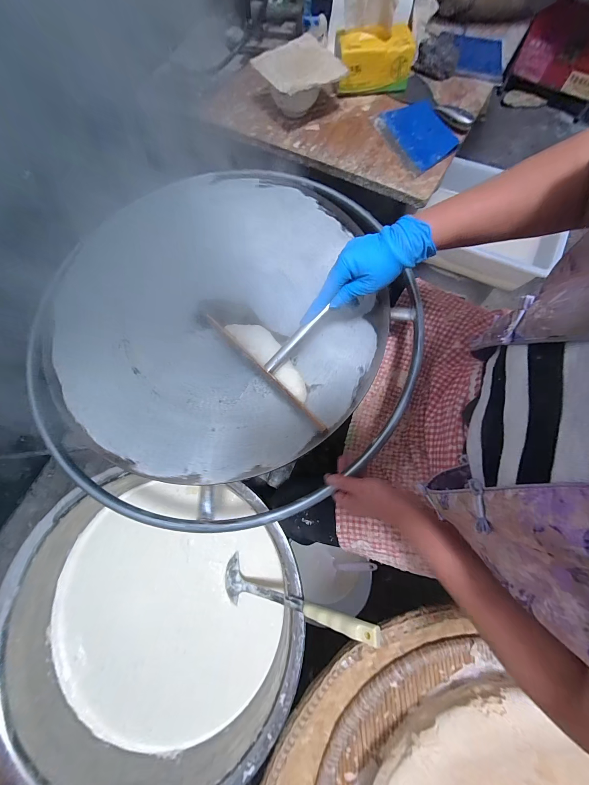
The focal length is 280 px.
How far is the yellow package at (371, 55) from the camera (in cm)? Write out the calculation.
Edges: (335, 52), (415, 52)
Real size ≈ 17.6 cm
Apparent size = 415 - 335 = 80 px
Distance from the camera = focal length * real size / apparent size = 280 * 17.6 / 80 = 61.6 cm
